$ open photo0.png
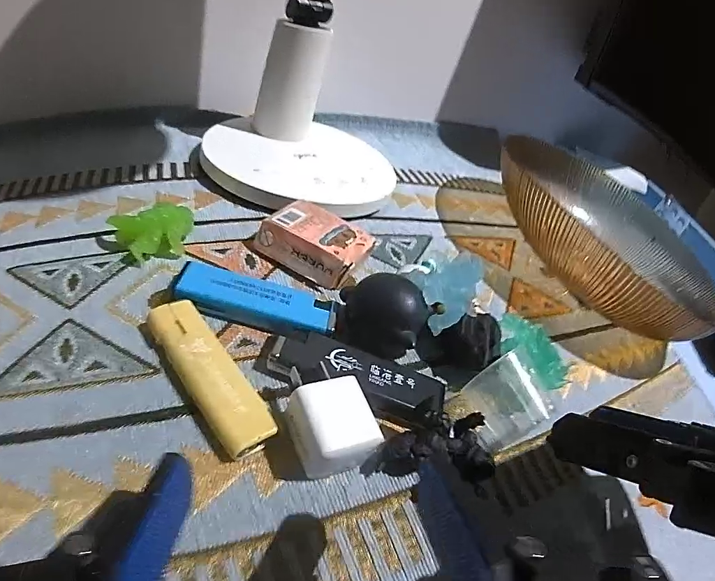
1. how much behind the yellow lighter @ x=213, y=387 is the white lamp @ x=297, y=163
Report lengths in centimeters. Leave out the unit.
15.3
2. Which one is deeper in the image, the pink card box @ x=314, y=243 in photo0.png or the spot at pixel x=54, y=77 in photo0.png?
spot at pixel x=54, y=77 in photo0.png
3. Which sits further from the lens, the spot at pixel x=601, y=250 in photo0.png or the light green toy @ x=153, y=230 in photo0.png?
spot at pixel x=601, y=250 in photo0.png
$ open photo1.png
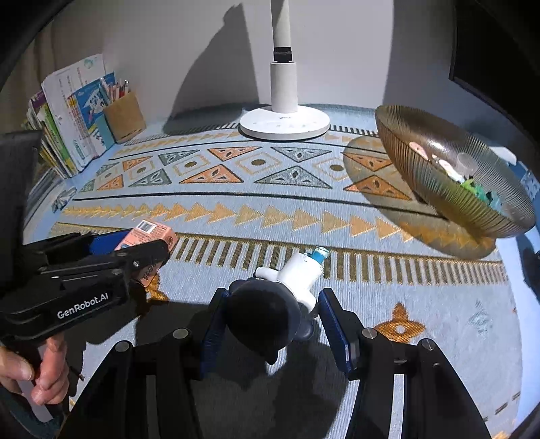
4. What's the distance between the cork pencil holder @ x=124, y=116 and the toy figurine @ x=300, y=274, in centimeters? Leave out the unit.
55.3
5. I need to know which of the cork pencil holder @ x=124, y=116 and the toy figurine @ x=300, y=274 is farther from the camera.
cork pencil holder
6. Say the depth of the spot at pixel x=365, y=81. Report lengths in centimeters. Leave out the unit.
29.9
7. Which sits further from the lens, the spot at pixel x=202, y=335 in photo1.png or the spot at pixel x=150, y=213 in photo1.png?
spot at pixel x=150, y=213 in photo1.png
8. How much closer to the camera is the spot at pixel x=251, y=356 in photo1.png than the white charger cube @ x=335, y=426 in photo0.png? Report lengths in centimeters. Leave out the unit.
2.5
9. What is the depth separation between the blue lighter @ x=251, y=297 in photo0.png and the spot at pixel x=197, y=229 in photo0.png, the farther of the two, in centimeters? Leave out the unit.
4.6
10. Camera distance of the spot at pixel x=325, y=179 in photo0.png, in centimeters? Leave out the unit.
30.0
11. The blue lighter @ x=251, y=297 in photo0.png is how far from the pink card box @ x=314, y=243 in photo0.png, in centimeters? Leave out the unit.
5.1
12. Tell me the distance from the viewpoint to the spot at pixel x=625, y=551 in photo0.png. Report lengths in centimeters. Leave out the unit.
16.4
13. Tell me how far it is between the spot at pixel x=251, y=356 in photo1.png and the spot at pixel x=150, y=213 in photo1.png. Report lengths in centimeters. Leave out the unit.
18.8
